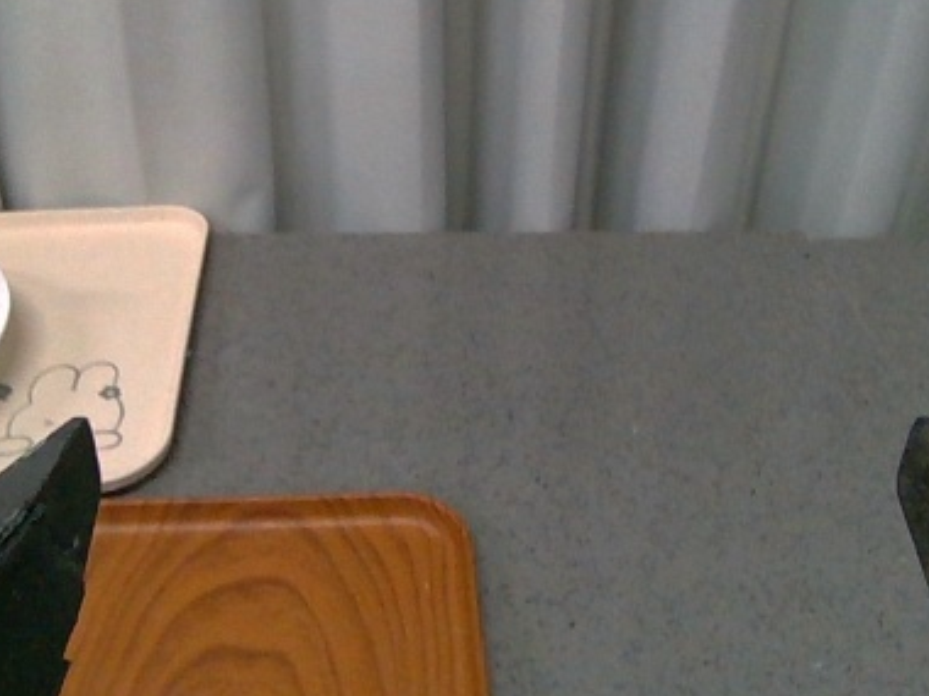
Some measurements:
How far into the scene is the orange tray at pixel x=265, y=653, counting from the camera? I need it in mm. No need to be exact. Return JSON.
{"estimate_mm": 395}
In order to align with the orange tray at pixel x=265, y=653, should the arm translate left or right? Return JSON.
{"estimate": "left"}
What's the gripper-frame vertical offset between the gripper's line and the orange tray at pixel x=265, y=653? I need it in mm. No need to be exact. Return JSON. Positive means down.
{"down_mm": 279}
